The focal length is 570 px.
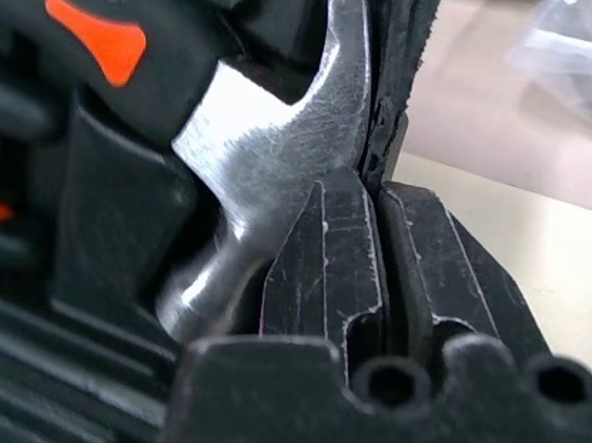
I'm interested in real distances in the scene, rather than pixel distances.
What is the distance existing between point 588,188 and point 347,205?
0.605 feet

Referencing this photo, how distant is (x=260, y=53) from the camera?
0.114 metres

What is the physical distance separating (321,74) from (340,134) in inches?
0.48

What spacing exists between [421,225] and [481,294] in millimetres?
18

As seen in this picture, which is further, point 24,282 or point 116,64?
point 24,282

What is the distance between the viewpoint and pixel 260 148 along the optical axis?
0.373ft

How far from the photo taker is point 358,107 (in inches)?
4.25

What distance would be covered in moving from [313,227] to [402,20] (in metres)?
0.043

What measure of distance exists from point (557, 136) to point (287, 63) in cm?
18.9

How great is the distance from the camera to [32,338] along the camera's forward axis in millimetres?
163

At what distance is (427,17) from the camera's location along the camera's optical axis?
99mm

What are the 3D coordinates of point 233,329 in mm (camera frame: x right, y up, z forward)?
(-16, -27, 149)

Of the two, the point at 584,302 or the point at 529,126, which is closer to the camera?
the point at 584,302

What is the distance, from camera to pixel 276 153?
113 mm

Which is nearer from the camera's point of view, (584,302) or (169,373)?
(169,373)

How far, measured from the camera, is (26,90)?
12.7cm

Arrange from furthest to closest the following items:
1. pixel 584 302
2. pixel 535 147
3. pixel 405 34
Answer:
pixel 535 147
pixel 584 302
pixel 405 34

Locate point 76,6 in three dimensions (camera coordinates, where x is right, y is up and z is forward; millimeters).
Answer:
(-42, 41, 108)

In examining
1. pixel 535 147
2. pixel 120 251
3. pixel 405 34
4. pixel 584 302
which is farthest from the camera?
pixel 535 147

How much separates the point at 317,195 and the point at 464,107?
19.2cm

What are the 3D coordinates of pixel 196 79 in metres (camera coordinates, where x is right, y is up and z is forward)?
(-0.019, 0.028, 0.111)

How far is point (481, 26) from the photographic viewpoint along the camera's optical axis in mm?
314

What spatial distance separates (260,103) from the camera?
110mm
